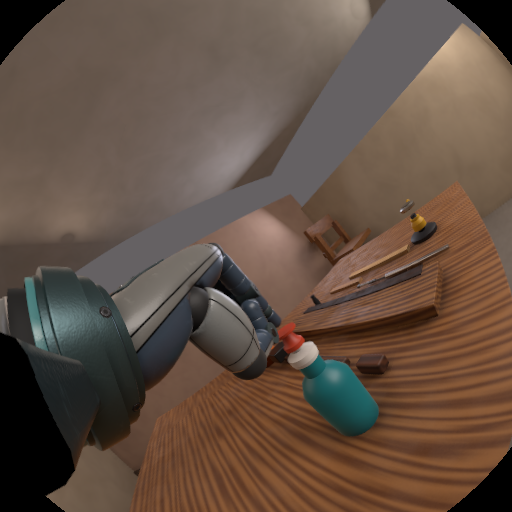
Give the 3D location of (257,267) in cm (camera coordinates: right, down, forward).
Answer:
(1.8, 13.5, 225.5)

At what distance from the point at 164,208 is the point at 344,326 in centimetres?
211.0

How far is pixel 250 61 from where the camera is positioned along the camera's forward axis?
915 millimetres

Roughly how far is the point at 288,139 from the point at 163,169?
1774mm

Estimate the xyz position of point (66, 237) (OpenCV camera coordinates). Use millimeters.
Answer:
(-1668, -163, 1102)

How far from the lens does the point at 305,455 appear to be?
146mm

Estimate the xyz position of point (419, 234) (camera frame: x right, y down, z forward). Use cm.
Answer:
(50.5, -6.6, 44.1)

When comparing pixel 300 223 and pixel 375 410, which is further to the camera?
pixel 300 223

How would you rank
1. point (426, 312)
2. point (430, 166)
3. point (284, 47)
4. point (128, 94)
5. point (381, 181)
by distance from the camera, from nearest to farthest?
point (426, 312) → point (128, 94) → point (284, 47) → point (430, 166) → point (381, 181)

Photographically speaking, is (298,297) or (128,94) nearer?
(128,94)

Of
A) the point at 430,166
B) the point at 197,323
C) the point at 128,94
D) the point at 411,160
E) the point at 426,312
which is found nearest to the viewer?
the point at 197,323

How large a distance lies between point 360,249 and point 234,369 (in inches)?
44.12

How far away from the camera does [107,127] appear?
2.454ft

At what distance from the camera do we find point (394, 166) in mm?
1541

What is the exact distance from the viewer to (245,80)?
1083 millimetres

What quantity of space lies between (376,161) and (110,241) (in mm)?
3048

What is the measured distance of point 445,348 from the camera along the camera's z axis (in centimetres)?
13.9

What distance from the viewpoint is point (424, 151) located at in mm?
1189

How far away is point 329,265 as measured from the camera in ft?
8.717

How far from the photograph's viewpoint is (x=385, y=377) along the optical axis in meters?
0.190

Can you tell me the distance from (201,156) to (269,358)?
1.796m

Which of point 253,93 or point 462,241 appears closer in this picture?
point 462,241

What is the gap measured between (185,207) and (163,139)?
1119 mm
